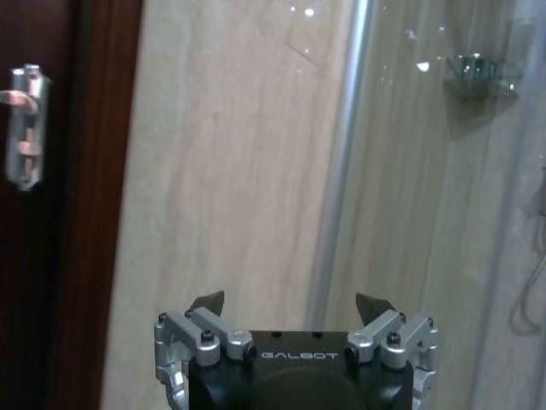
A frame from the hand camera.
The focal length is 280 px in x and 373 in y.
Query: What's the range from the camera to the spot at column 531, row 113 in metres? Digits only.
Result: 0.476
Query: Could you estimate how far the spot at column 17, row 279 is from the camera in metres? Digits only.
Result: 0.439
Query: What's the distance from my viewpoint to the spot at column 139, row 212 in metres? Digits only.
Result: 0.459
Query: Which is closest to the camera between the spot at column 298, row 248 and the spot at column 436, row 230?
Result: spot at column 436, row 230
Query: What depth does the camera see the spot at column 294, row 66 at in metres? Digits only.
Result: 0.627
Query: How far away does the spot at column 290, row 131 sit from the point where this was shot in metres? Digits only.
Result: 0.643
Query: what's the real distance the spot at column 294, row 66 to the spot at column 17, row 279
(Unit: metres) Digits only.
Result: 0.586
